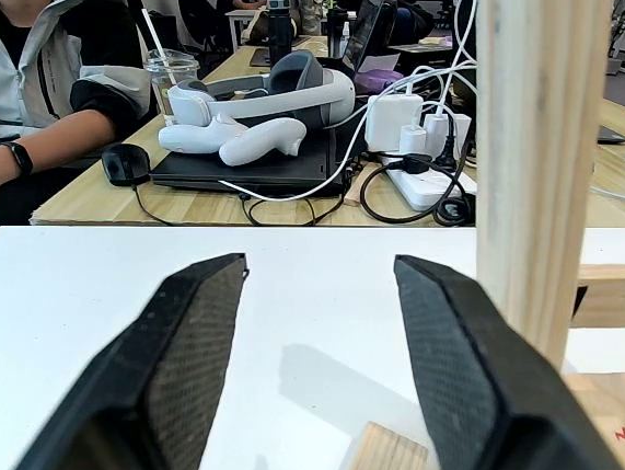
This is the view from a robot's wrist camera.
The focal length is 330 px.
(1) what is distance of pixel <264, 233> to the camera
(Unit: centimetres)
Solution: Looks like 36.9 cm.
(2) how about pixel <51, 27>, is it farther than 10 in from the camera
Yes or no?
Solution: Yes
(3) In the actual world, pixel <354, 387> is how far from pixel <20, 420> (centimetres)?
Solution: Just about 21.3 cm.
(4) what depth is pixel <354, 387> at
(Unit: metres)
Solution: I'd estimate 0.219 m.
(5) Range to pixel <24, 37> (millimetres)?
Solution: The depth is 744 mm.
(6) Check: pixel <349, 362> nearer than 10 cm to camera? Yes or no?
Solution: No
